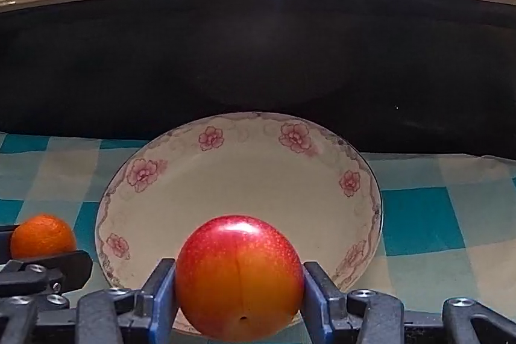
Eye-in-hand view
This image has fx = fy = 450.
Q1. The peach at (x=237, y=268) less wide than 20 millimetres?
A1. No.

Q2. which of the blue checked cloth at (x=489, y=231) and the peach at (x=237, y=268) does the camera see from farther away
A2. The blue checked cloth.

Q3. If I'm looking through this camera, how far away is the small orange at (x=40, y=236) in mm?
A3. Approx. 194 millimetres.

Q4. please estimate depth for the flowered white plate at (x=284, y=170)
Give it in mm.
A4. Approx. 326 millimetres.

